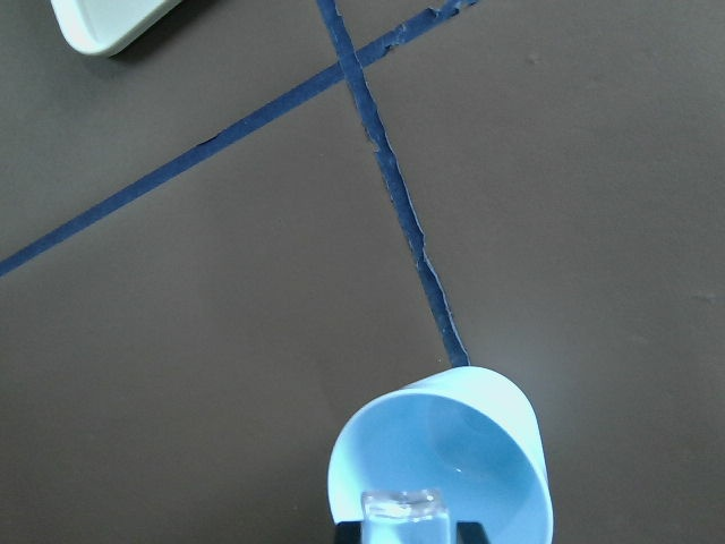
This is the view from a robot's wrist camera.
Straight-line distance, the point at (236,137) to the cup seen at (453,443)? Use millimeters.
200 mm.

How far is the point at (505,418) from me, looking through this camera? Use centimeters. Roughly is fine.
17 cm.

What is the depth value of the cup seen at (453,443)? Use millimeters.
245 mm.

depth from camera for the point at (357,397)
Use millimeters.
276 mm.

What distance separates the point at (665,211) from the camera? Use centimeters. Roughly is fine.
22 cm.

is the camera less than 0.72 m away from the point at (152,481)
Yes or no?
Yes.

